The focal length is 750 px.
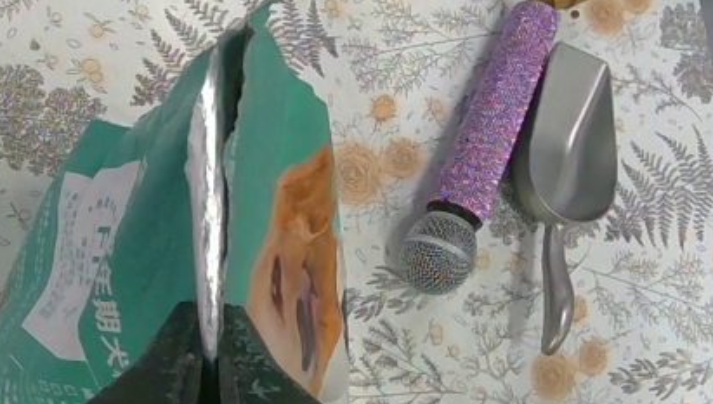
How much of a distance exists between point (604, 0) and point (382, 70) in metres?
0.229

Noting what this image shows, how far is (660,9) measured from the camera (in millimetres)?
704

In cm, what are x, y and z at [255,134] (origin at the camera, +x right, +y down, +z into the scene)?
(-2.2, -1.5, 16.4)

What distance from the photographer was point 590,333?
62.1 cm

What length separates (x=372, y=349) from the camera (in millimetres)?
528

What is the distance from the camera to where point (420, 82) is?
0.578m

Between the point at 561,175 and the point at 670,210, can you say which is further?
the point at 670,210

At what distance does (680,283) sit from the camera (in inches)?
26.48

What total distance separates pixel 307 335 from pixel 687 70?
22.92 inches

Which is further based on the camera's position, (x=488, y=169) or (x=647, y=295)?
(x=647, y=295)

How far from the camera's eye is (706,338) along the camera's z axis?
0.678 meters

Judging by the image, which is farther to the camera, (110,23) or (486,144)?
(486,144)

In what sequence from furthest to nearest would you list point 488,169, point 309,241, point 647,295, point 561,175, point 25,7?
point 647,295, point 561,175, point 488,169, point 25,7, point 309,241

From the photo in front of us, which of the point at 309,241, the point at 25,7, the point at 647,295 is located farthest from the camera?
the point at 647,295

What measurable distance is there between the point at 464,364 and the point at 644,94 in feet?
0.952

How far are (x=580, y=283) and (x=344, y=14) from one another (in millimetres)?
281

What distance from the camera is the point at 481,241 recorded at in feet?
1.916

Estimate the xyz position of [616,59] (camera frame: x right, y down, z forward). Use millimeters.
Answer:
(212, -118, 673)

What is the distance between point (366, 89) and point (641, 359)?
1.032 feet

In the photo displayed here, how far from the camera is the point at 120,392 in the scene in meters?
0.091

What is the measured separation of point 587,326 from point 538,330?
4.6cm

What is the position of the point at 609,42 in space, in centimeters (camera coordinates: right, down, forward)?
(20.6, -13.3, 67.2)

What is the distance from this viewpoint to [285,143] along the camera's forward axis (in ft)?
0.621
